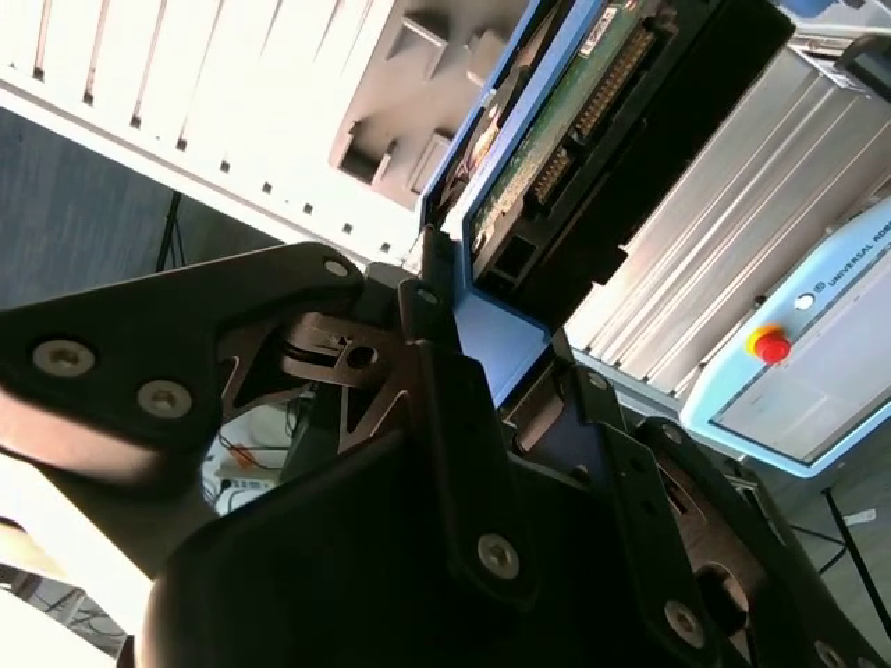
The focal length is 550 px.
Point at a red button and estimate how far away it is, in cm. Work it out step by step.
Position in the image: (771, 347)
Edge pixels: (758, 357), (785, 339)
Span in pixels = sqrt((785 - 758)**2 + (357 - 339)**2) = 32 px
Real span ~ 2.9 cm
Distance = focal length * real span / span in pixels = 550 * 2.9 / 32 = 49.8 cm
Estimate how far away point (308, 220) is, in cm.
51.5
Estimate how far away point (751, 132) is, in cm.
46.8
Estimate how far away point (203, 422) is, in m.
0.069
